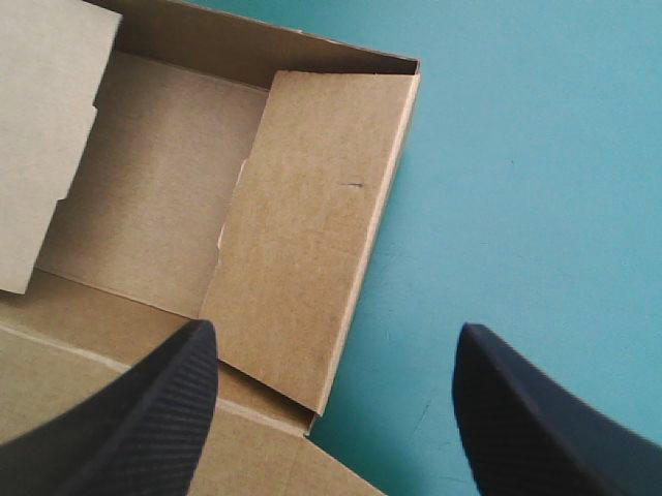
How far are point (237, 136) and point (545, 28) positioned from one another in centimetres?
25.0

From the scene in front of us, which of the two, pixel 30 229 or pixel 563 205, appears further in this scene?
pixel 563 205

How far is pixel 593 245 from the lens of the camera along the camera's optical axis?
0.360 metres

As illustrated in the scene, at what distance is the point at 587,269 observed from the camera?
357 millimetres

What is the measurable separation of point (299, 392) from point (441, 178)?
194 millimetres

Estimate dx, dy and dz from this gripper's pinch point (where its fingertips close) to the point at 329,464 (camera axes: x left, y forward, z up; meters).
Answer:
(0.002, 0.134, -0.088)

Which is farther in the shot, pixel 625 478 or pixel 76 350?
pixel 76 350

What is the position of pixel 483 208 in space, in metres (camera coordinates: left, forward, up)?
(-0.111, 0.370, 0.012)

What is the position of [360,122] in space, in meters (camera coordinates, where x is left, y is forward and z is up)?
(-0.017, 0.277, 0.055)

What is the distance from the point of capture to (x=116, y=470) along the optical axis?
0.227 feet

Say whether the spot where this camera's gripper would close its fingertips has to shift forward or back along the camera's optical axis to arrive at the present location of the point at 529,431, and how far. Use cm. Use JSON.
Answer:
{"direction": "back", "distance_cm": 4.0}

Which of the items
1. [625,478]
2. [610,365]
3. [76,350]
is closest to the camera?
[625,478]

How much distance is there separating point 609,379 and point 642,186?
0.450ft

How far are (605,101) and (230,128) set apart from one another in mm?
279

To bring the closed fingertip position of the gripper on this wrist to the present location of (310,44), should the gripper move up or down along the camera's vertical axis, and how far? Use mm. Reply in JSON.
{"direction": "up", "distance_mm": 133}

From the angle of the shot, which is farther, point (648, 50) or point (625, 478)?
point (648, 50)

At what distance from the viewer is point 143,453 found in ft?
0.260

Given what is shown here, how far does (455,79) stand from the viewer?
0.392 metres

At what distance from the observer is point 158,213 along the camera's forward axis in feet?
1.235

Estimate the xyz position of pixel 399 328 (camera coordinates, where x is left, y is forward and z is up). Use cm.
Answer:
(-4.9, 35.7, -7.3)

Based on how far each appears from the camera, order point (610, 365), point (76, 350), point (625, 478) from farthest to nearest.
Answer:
1. point (610, 365)
2. point (76, 350)
3. point (625, 478)

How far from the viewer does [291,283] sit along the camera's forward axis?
0.922 ft

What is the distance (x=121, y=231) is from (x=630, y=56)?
0.399m

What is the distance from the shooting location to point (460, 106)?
387 millimetres

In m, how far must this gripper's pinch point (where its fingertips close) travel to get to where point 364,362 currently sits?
0.241

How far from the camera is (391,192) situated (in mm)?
377

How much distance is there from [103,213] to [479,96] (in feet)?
0.961
